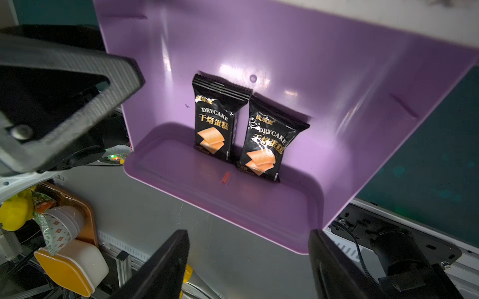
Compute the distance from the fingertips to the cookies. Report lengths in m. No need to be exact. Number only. 0.12
